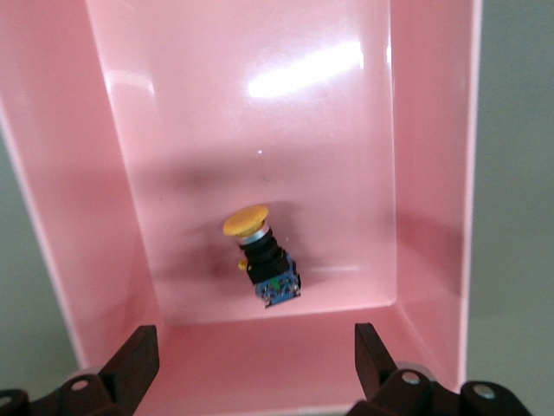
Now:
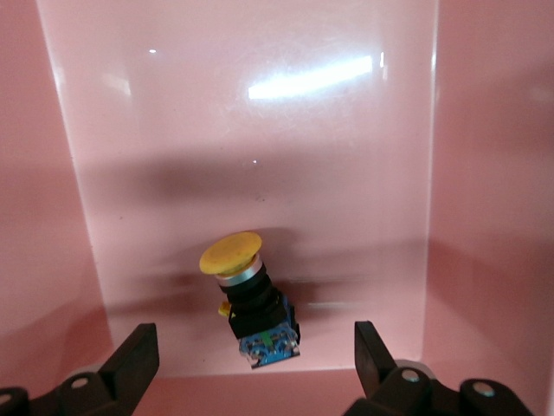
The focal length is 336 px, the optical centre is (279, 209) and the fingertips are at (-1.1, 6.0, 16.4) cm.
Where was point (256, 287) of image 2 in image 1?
[265, 244]
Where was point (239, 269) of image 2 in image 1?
[252, 232]
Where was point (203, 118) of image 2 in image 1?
[220, 121]
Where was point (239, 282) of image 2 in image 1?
[252, 241]
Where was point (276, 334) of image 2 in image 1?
[282, 280]
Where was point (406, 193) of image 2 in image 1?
[376, 172]
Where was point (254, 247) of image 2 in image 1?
[263, 214]
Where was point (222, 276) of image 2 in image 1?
[239, 236]
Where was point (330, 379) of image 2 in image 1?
[326, 319]
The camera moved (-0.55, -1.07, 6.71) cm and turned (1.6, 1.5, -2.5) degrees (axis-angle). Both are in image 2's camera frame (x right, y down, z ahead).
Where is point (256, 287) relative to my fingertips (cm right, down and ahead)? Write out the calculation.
In image 1: (265, 244)
Lens distortion: small
With the camera's turn undone = (265, 244) rotated by (-1.6, -1.5, 2.5) degrees = (254, 253)
Parallax in y = 253 − 287 = -34 px
Pixels from centre = 253 − 209 = 44 px
Depth = (focal length × move down − pixels from centre × move ahead) / parallax = (336 × (-1.07) − 44 × 6.71) / (-34) = (-359.52 − 295.24) / (-34) = -654.76 / (-34) = 19.3 cm
Right of the camera = (x − centre x) × depth / focal length = (256 − 279) × 19.3 / 336 = -1.3 cm
Down from the camera = (y − centre y) × depth / focal length = (287 − 209) × 19.3 / 336 = 4.5 cm
From the fingertips = (right, down, depth) − fingertips = (-1.3, 4.5, 19.3) − (-1.1, 6.0, 16.4) = (-0.2, -1.5, 2.9) cm
If I closed now, would that point be between the fingertips? no
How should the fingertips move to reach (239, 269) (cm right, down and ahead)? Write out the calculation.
In image 1: (252, 232)
Lens distortion: small
With the camera's turn undone = (252, 232) rotated by (-1.6, -1.5, 2.5) degrees = (242, 240)
Parallax in y = 240 − 269 = -29 px
Pixels from centre = 240 − 209 = 31 px
Depth = (focal length × move down − pixels from centre × move ahead) / parallax = (336 × (-1.07) − 31 × 6.71) / (-29) = (-359.52 − 208.01) / (-29) = -567.53 / (-29) = 19.6 cm
Right of the camera = (x − centre x) × depth / focal length = (239 − 279) × 19.6 / 336 = -2.3 cm
Down from the camera = (y − centre y) × depth / focal length = (269 − 209) × 19.6 / 336 = 3.5 cm
From the fingertips = (right, down, depth) − fingertips = (-2.3, 3.5, 19.6) − (-1.1, 6.0, 16.4) = (-1.2, -2.5, 3.2) cm
If I closed now, would that point be between the fingertips? no
